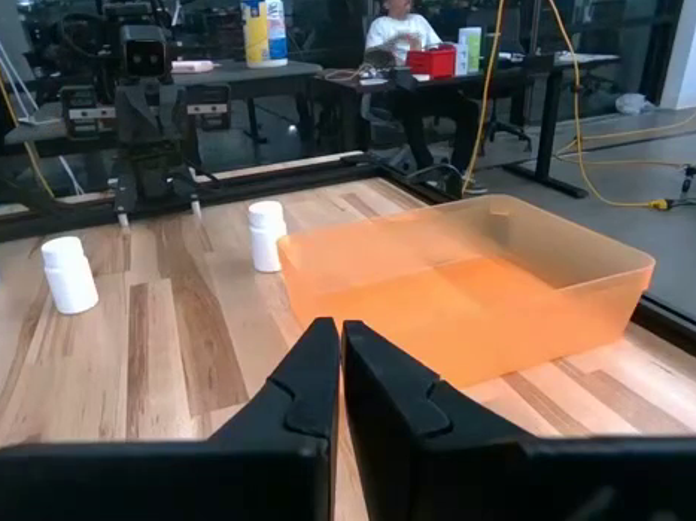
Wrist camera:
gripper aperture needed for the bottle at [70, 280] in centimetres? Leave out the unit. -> 4
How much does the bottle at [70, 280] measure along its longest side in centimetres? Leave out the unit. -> 8
